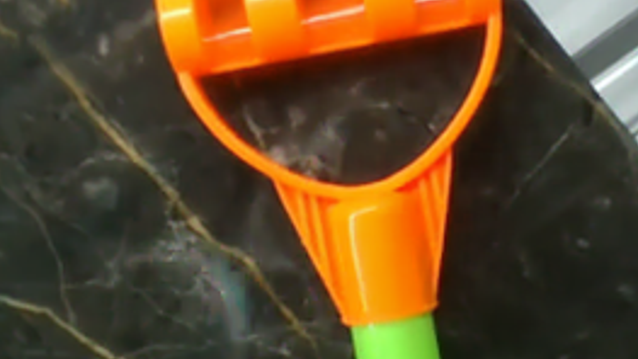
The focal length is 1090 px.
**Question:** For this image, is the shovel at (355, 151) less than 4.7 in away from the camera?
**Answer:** Nope.

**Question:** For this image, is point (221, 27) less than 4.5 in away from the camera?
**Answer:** Nope.

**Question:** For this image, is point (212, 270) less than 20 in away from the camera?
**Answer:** Yep.

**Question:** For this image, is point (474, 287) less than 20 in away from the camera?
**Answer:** Yep.

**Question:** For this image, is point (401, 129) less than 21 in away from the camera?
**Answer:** Yep.

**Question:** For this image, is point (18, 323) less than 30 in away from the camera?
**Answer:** Yep.

